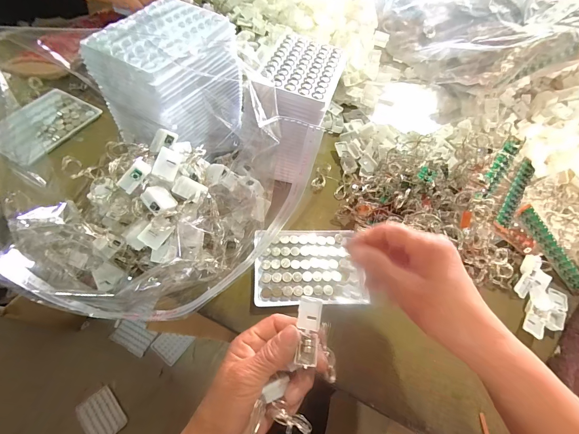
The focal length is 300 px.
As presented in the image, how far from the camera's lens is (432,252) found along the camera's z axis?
0.225m

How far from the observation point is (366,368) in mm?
306

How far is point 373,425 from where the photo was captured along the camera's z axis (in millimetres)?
879

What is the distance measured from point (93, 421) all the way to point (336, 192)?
0.939 meters

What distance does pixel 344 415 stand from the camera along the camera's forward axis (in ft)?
2.918

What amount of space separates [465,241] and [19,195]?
41.6 centimetres

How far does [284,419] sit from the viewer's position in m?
0.220

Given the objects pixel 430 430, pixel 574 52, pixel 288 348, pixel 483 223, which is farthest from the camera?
pixel 574 52

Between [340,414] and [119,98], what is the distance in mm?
983

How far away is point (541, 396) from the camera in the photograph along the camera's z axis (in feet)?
0.614

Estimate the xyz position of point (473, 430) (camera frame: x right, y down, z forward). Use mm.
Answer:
(178, 207, 286)

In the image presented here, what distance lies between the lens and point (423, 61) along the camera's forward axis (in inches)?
20.12

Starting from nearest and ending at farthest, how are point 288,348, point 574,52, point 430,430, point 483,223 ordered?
point 288,348 → point 430,430 → point 483,223 → point 574,52

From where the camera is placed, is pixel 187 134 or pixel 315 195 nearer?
pixel 187 134

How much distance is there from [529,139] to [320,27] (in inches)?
15.33

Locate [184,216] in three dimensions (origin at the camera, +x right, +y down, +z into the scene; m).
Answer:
(-0.093, -0.001, 0.261)

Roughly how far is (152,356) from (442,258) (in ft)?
3.291

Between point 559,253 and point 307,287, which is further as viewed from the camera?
point 559,253

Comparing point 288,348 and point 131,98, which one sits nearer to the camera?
point 288,348

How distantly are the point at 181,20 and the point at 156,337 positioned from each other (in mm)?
930

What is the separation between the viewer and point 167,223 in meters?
0.258

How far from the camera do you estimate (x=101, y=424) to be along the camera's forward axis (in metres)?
0.807

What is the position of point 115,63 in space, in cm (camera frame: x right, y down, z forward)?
(-15.5, -13.6, 26.2)
